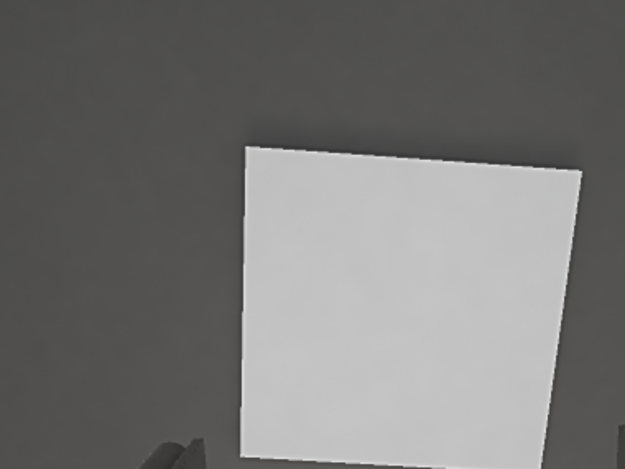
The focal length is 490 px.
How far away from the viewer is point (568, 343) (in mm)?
159

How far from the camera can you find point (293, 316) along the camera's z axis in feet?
0.550

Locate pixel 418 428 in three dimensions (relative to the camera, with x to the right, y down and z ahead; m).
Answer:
(0.038, 0.069, 0.166)

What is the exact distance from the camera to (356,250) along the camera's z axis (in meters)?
0.162

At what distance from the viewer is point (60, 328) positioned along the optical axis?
184 mm

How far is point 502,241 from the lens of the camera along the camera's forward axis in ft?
0.506

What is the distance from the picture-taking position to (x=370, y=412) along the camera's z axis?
16.8 cm

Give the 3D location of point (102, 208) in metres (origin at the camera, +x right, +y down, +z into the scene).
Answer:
(-0.068, -0.008, 0.177)

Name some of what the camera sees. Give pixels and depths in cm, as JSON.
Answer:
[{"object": "tile", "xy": [402, 308], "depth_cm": 16.2}]

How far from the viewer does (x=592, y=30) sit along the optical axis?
0.482 ft

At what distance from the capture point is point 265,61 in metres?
0.163
